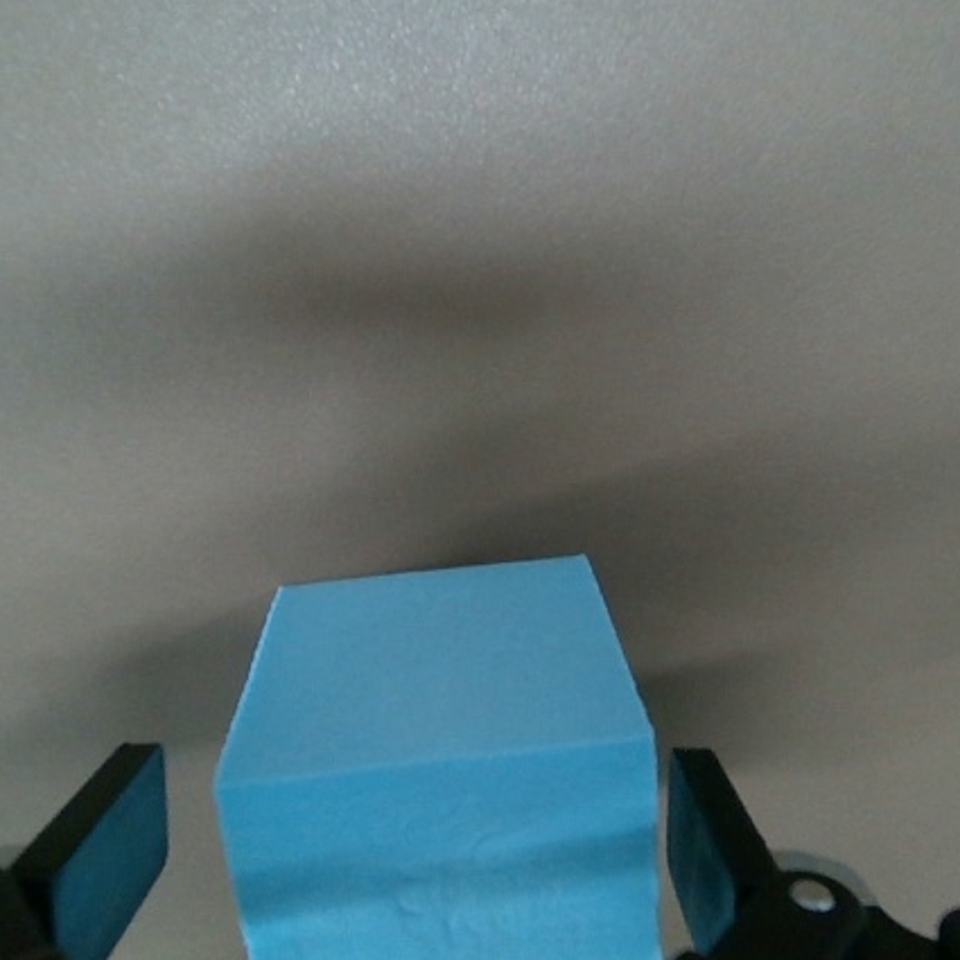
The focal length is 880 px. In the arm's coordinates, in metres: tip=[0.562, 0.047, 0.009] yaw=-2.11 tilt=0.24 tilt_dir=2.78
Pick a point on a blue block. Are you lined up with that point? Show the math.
Blue block: at (434, 789)
Going straight down, the gripper lands at: (419, 767)
Error right in the picture ≈ 0.003 m
Error up in the picture ≈ 0.028 m (as if seen from straight overhead; perspective puts the point's pixel below the landing spot)
Picture right, in the arm's axes = (cos(yaw), sin(yaw)) = (cos(-2.11), sin(-2.11)) = (-0.513, -0.858)
Picture up, in the arm's axes = (-sin(yaw), cos(yaw)) = (0.858, -0.513)
Move = error right × picture right + error up × picture up = 0.003 × (-0.513, -0.858) + 0.028 × (0.858, -0.513) = (0.022, -0.017) m
New position = tip + move = (0.562, 0.047) + (0.022, -0.017) = (0.584, 0.030) m
Distance to move = √(0.022² + (-0.017)²) = 0.028 m
Lined up (within 0.02 m)? 0.028 ≥ 0.02, so no
